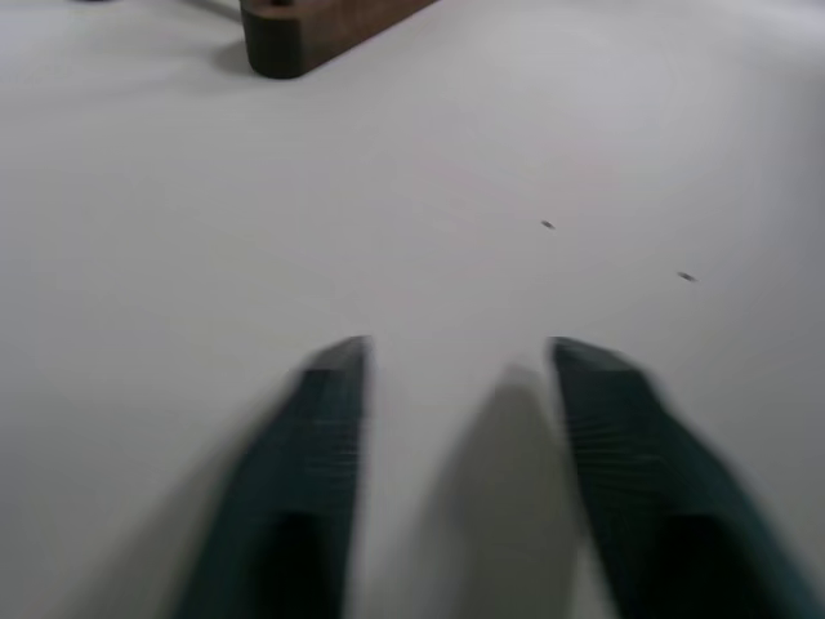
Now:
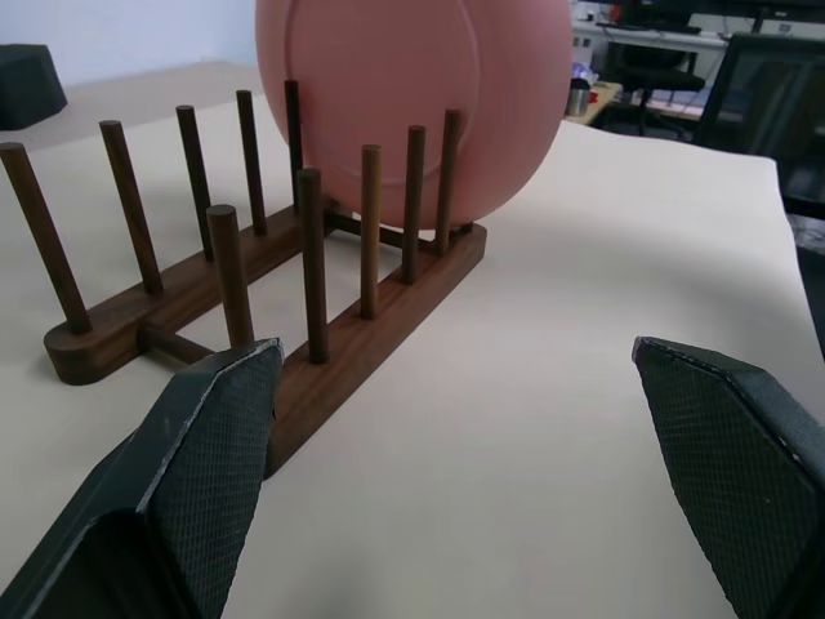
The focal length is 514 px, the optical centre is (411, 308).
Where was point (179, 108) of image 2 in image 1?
out of view
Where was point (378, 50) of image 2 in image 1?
out of view
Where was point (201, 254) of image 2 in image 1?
out of view
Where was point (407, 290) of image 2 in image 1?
out of view
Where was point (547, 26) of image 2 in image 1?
out of view
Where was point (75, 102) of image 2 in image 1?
out of view
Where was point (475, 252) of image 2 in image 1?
out of view
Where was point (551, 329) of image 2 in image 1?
out of view
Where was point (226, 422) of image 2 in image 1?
on the gripper
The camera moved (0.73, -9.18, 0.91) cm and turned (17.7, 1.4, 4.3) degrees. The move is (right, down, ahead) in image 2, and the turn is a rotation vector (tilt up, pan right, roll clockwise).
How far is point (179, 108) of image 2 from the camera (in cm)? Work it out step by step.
Match in image 1: out of view, so can't triangulate
Depth by eye: about 22.7 cm
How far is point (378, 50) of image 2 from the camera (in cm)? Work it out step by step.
Match in image 1: out of view, so can't triangulate
Depth by eye: about 25.7 cm
